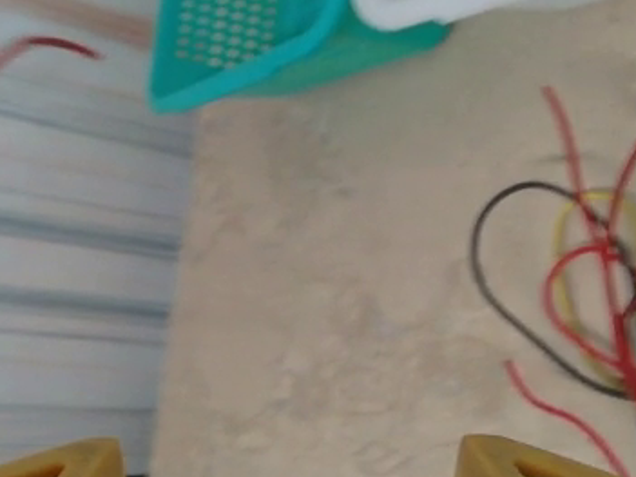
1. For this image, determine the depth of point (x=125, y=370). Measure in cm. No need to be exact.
76 cm
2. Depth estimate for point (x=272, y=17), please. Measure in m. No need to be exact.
0.58 m
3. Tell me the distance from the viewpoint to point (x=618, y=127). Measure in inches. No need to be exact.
13 in
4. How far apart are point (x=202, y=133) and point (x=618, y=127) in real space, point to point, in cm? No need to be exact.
47 cm
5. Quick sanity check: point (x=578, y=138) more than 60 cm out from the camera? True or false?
False
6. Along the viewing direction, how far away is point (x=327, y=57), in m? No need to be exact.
0.40 m
